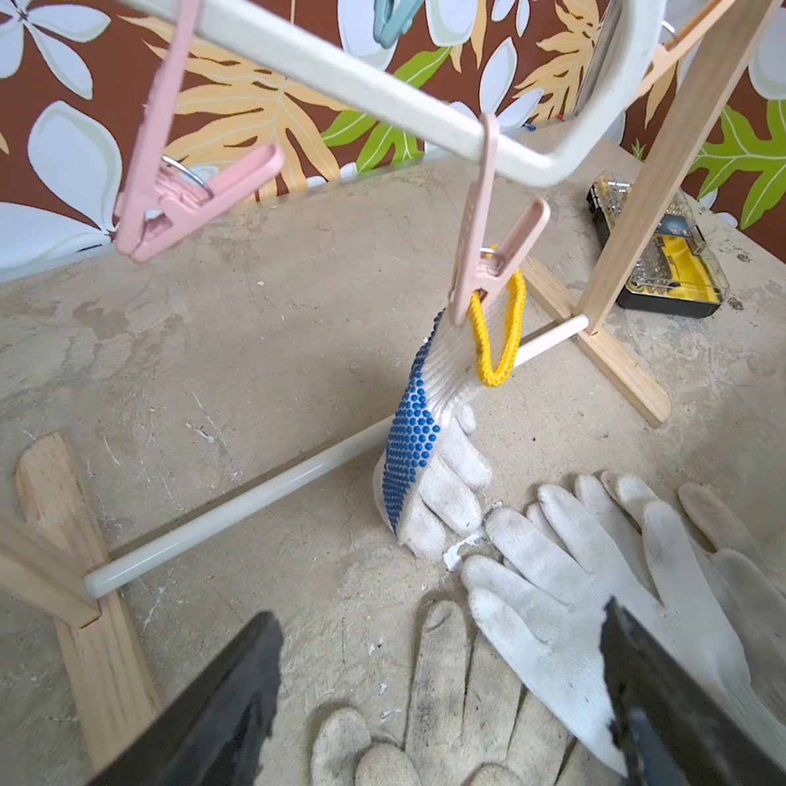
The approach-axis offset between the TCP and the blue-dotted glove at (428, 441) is 11 cm.
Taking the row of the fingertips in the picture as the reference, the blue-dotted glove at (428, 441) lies above it.
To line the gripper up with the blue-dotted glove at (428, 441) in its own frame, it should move 1 cm to the left and 3 cm down.
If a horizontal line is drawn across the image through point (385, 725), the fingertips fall above it.
